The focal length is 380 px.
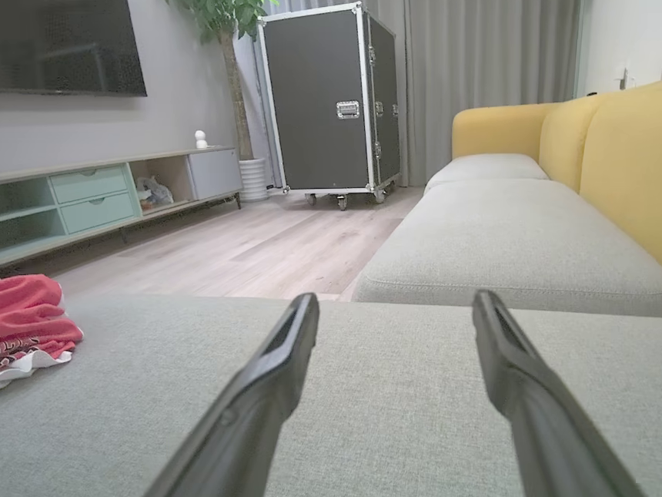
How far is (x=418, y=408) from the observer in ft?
0.935

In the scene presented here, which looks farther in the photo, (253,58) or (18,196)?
(253,58)

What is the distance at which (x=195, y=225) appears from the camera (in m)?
2.881

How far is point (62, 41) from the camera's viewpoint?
2.342 m

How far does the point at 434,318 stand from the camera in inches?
16.69

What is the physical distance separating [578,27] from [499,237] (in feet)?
10.784

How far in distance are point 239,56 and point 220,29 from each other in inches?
14.61

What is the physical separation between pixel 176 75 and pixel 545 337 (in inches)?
136.12

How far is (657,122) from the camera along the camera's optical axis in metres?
0.745

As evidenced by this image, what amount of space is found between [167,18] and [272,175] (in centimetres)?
155.8

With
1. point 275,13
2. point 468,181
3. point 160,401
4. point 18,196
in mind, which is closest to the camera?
point 160,401

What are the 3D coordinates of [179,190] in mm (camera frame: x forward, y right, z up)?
(2920, -1058, 404)

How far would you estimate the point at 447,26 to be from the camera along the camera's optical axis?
10.783ft

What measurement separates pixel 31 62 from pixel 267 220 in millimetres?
1473

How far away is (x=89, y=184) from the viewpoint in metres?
2.204

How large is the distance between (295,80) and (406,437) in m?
2.824

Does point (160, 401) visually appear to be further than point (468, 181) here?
No

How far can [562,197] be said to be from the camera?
3.585ft

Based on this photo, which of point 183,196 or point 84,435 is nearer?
point 84,435

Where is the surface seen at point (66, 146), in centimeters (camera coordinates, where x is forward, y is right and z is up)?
(248.4, -153.6, 59.0)

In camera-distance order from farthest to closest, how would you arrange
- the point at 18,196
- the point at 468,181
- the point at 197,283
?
1. the point at 18,196
2. the point at 197,283
3. the point at 468,181

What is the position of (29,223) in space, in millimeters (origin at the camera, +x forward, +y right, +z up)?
(2158, -1527, 124)

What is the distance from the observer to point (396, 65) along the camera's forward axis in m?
3.531
